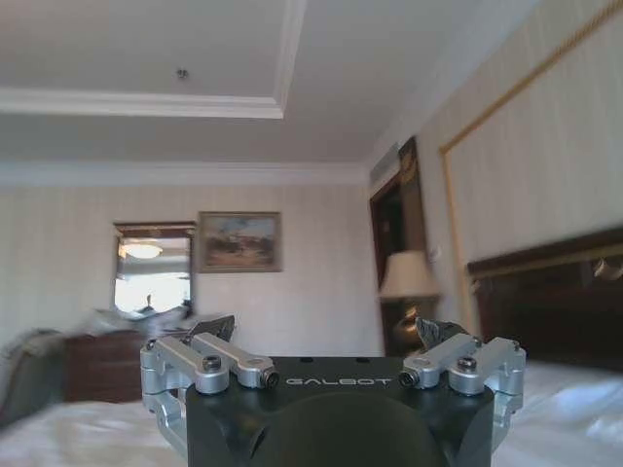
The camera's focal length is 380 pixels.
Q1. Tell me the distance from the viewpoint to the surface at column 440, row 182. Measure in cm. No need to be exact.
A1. 260 cm

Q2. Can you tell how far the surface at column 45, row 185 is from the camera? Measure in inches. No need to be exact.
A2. 142 in

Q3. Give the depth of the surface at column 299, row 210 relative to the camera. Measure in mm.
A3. 3965 mm

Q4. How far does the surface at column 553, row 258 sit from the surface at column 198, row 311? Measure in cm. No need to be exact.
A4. 295 cm

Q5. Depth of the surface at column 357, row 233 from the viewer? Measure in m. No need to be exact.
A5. 4.01 m

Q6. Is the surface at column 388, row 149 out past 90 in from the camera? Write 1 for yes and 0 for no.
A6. 1

